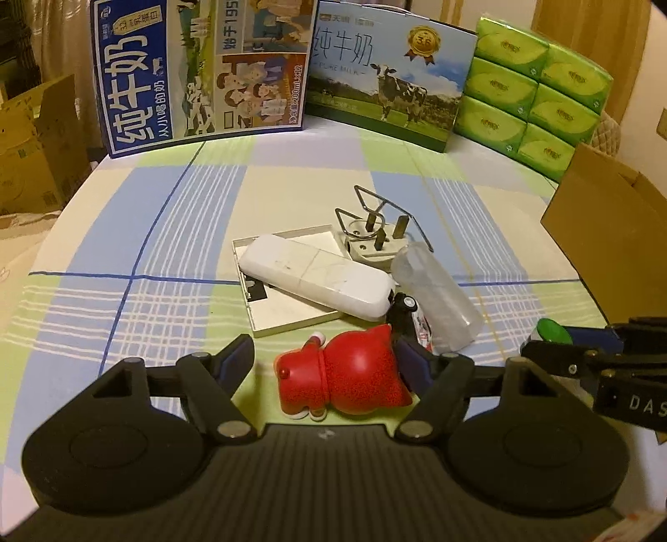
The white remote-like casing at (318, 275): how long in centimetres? 11.0 cm
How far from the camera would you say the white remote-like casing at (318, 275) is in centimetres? 21.1 cm
